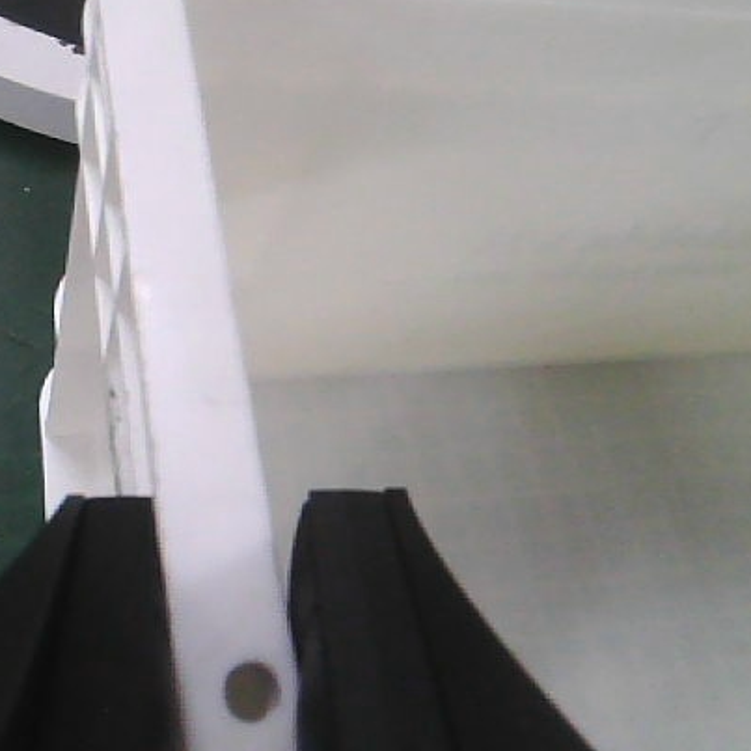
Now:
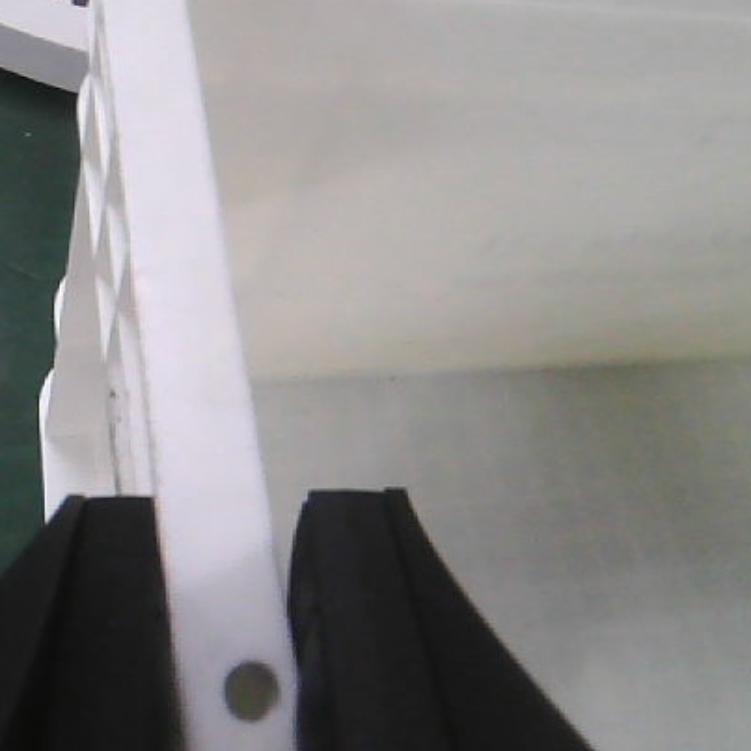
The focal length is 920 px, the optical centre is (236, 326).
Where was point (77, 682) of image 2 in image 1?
on the gripper
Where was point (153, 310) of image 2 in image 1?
moved
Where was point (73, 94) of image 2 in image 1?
[73, 143]
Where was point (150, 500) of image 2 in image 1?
on the gripper
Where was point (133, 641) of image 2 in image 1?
on the gripper
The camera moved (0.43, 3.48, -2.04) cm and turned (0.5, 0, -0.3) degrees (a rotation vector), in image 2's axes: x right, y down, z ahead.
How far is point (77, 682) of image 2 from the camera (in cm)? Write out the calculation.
In image 1: it moves with the camera, so can't triangulate
Depth by eye: about 8.2 cm
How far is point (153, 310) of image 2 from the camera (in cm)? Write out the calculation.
In image 1: it moved, so can't triangulate
Depth by eye: about 11.4 cm
